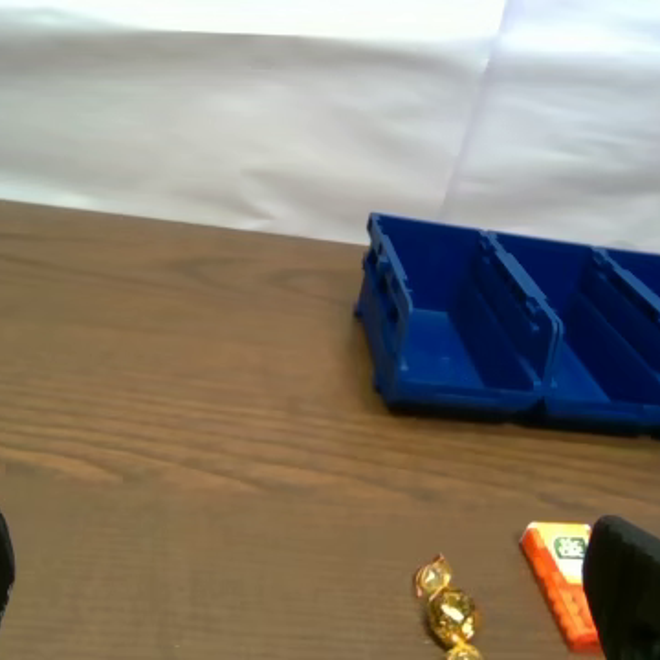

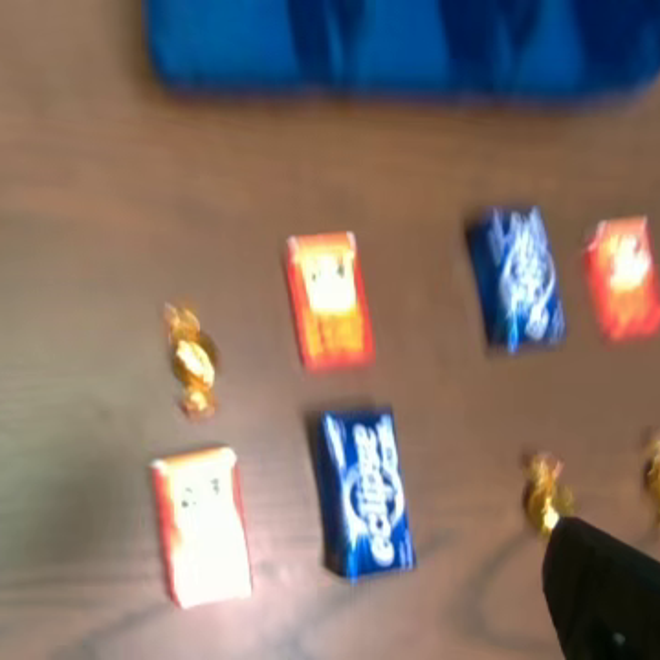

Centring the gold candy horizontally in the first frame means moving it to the left.
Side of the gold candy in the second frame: left.
